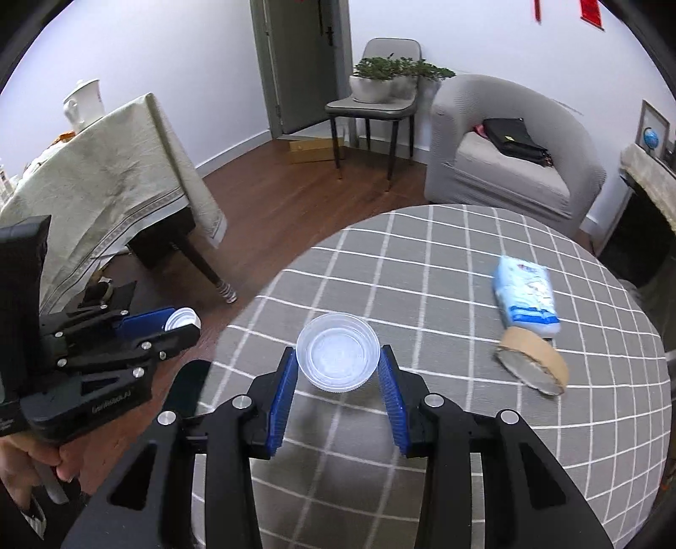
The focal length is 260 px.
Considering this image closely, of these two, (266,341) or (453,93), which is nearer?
(266,341)

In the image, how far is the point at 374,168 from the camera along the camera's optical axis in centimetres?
144.5

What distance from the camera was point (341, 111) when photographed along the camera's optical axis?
1.062 meters

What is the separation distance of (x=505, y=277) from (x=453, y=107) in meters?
0.813

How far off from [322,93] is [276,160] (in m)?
1.207

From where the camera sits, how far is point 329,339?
0.120 m

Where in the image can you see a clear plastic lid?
(336, 357)

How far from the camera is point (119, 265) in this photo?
43.39 inches

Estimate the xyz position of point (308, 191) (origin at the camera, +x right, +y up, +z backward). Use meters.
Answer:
(-0.154, 0.493, -1.312)

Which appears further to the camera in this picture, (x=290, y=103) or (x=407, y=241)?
(x=290, y=103)

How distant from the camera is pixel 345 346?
11.8 cm

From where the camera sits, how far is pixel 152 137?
36.3 centimetres

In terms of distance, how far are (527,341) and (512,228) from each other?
0.169 m

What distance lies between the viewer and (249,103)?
5.435 ft

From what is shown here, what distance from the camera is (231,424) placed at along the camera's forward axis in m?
0.065

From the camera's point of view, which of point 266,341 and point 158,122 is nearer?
point 266,341

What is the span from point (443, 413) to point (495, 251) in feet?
0.693

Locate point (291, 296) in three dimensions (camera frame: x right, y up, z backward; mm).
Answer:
(-37, -9, -205)
